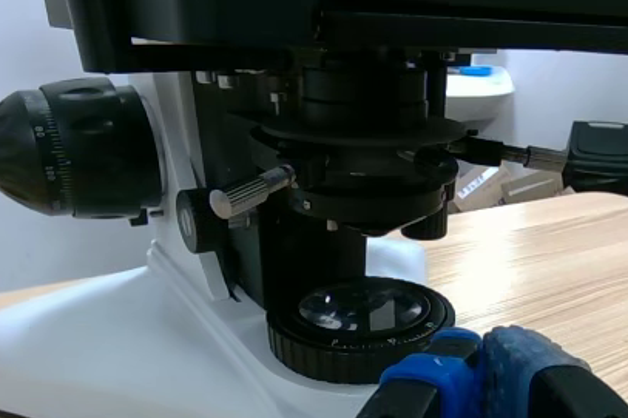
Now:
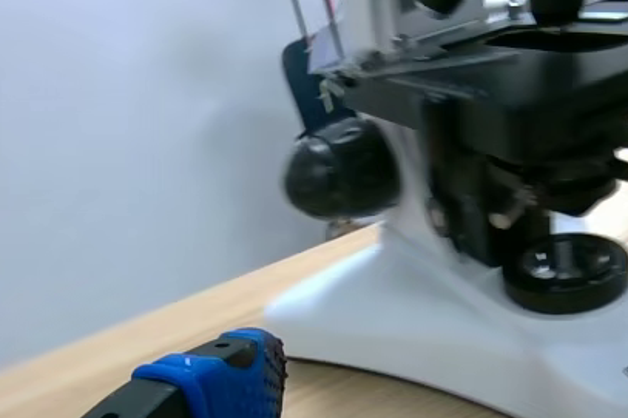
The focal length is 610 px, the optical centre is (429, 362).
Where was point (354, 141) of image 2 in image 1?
[88, 101]
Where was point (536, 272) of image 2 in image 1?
[317, 319]
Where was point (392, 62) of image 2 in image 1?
out of view
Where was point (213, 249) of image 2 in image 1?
[32, 278]
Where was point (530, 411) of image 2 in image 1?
out of view
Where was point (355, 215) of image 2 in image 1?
[86, 211]
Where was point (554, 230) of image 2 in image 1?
[368, 272]
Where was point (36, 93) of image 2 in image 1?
out of view
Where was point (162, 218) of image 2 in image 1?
out of view
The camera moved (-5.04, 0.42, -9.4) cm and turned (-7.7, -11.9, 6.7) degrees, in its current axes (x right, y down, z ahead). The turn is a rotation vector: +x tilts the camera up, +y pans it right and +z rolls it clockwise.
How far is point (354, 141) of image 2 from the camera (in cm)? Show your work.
Match in image 1: (88, 101)
Lens distortion: small
Without the rotation = (88, 101) rotated by (7.7, 11.9, -6.7) degrees = (193, 63)
Shift in x = 193 - 354 = -161 px
Pixels from centre = 193 - 429 = -236 px
Depth = (focal length * move right - pixels from centre * move ahead) / shift = (610 * (-5.04) - (-236) * (-9.4)) / (-161) = (-3074.4 - 2218.4) / (-161) = -5292.8 / (-161) = 32.9 cm
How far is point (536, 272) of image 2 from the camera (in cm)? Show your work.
Match in image 1: (317, 319)
Lens distortion: small
Without the rotation = (317, 319) rotated by (7.7, 11.9, -6.7) degrees = (435, 243)
Shift in x = 435 - 536 = -101 px
Pixels from centre = 435 - 429 = 6 px
Depth = (focal length * move right - pixels from centre * move ahead) / shift = (610 * (-5.04) - 6 * (-9.4)) / (-101) = (-3074.4 - (-56.4)) / (-101) = -3018 / (-101) = 29.9 cm
